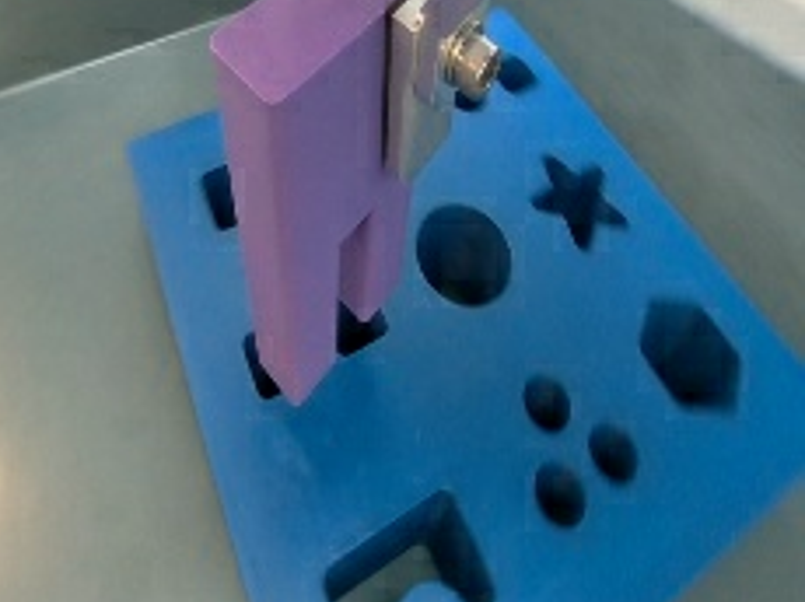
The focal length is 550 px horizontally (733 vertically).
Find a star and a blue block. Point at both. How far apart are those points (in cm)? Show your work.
Star: pixel (579, 201), depth ≈ 28.0 cm
Blue block: pixel (565, 400), depth ≈ 21.3 cm
Offset across the image ≈ 7.0 cm
Depth offset = 28.0 − 21.3 = 6.7 cm
Total distance = √(offset across the image² + depth offset²) = √(7.0² + 6.7²) = 9.7 cm
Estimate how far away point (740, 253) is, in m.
0.290
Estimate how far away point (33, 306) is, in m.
0.272
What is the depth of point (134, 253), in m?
0.291
